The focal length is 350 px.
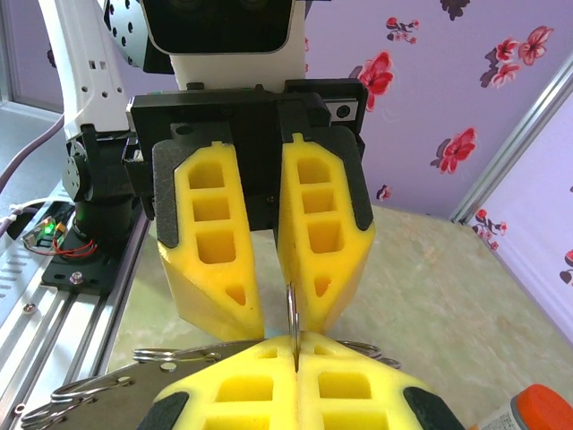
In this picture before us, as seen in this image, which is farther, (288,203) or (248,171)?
(248,171)

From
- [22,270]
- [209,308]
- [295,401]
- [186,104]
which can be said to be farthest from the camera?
[22,270]

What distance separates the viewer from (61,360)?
31.9 cm

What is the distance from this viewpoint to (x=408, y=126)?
2.483 feet

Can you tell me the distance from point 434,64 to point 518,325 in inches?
19.90

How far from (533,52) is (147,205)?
2.697 ft

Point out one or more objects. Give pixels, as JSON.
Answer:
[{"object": "keyring", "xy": [293, 309]}]

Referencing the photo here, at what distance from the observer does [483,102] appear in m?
0.738

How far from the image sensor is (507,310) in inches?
24.18

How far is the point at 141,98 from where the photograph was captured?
12.5 centimetres

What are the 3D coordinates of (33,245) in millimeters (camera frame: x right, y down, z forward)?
(-296, 35, 400)

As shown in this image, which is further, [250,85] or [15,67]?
[15,67]

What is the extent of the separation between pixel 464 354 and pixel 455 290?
0.140 meters

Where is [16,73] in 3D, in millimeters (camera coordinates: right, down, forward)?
(-490, -255, 621)

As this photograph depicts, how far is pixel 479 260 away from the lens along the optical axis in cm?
72.2

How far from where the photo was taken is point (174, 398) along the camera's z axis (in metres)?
0.062

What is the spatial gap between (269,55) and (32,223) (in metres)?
0.439

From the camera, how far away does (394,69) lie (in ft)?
2.232
